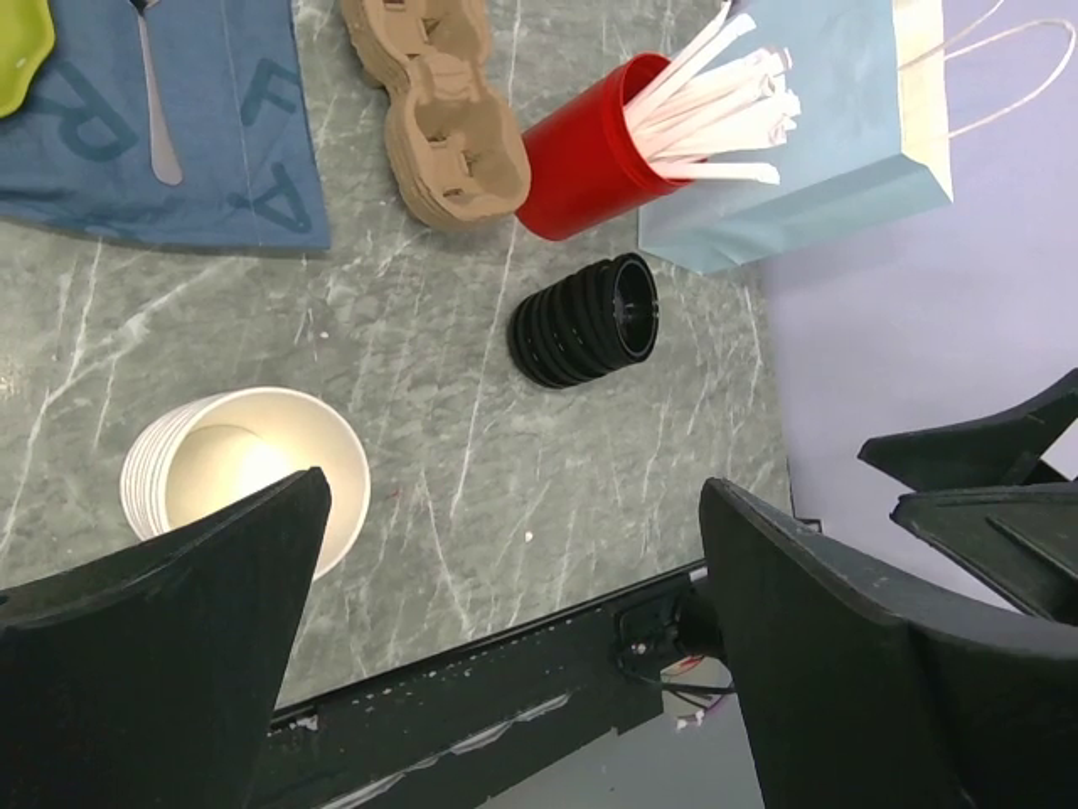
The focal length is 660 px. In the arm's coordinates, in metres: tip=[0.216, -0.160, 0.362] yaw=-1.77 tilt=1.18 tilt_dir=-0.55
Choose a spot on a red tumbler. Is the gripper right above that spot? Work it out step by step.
Red tumbler: at (590, 169)
Where the gripper would land: (178, 503)
Error right in the picture ~ 0.252 m
Error up in the picture ~ 0.270 m
Picture right, in the arm's axes = (cos(yaw), sin(yaw)) = (cos(-1.77), sin(-1.77)) = (-0.198, -0.980)
Picture up, in the arm's axes = (-sin(yaw), cos(yaw)) = (0.980, -0.198)
Move = error right * picture right + error up * picture up = 0.252 * (-0.198, -0.980) + 0.270 * (0.980, -0.198) = (0.215, -0.300) m
New position = tip + move = (0.216, -0.160) + (0.215, -0.300) = (0.431, -0.460) m
Length of the move = sqrt(0.215**2 + (-0.300)**2) = 0.369 m
Lined up (within 0.02 m)? 0.369 >= 0.02, so no
